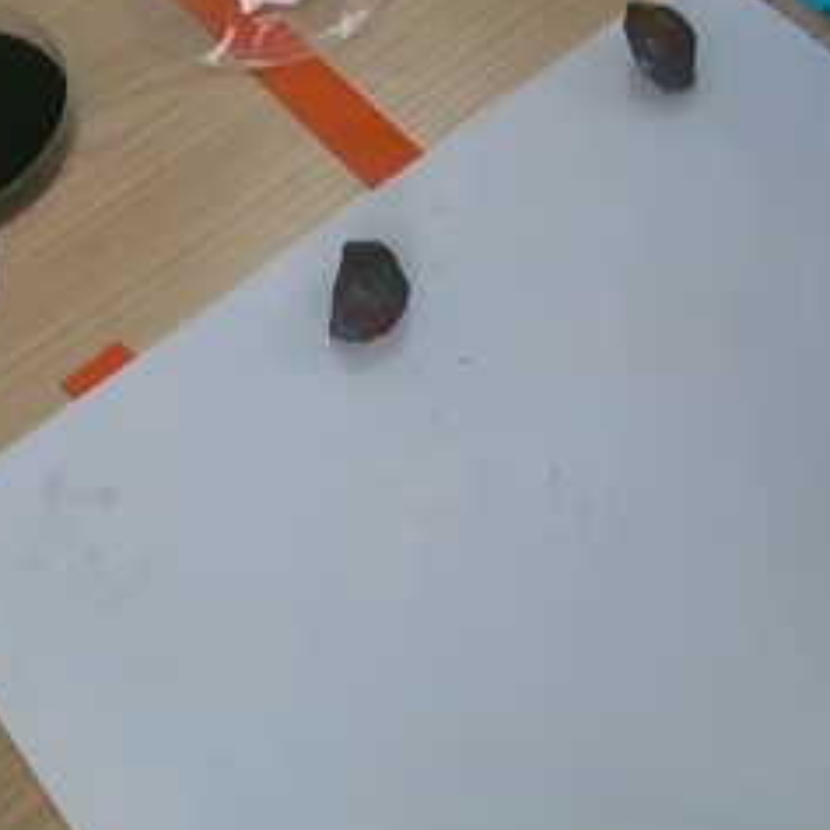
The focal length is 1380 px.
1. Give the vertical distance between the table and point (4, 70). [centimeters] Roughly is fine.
It's 0 cm up.
